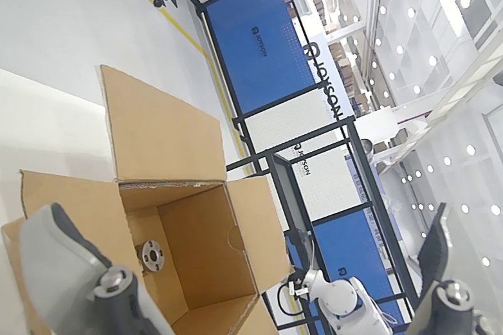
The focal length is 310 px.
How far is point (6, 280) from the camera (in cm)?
31.0
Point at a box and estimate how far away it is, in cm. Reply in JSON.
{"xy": [178, 234], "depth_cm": 61.2}
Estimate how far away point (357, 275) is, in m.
3.26
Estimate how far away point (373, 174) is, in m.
1.14
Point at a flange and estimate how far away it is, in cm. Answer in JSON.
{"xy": [154, 254], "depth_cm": 53.4}
